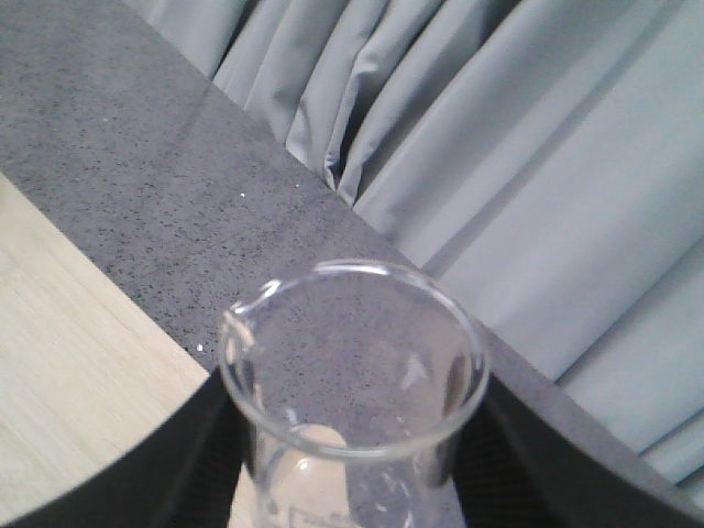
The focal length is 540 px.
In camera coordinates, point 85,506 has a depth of 6.5 centimetres.
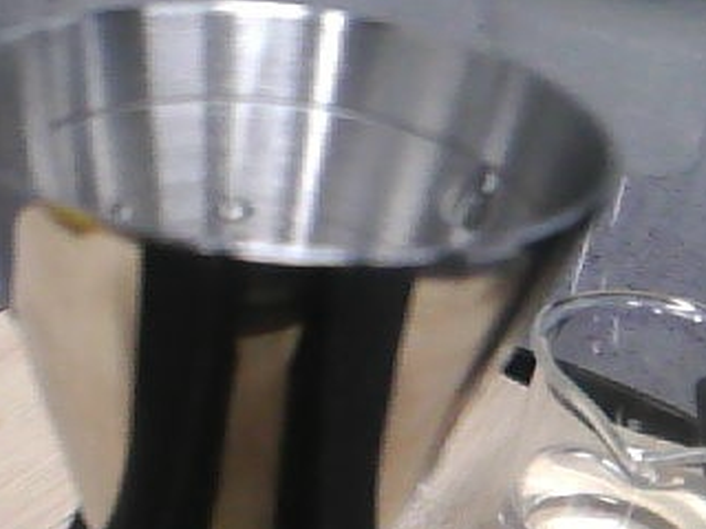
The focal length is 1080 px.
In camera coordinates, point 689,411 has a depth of 20.9 centimetres.
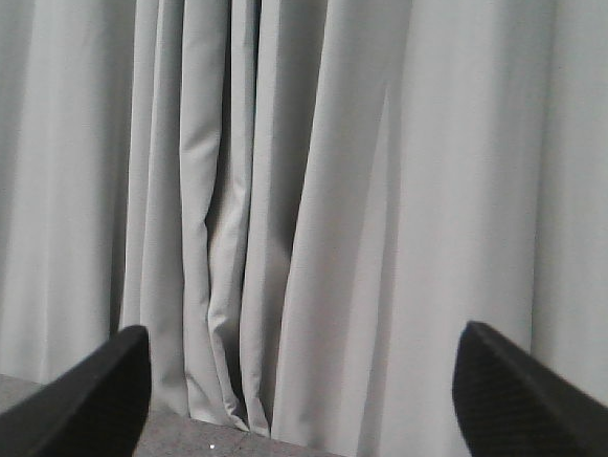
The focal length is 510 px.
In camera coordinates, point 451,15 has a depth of 56.2 centimetres.
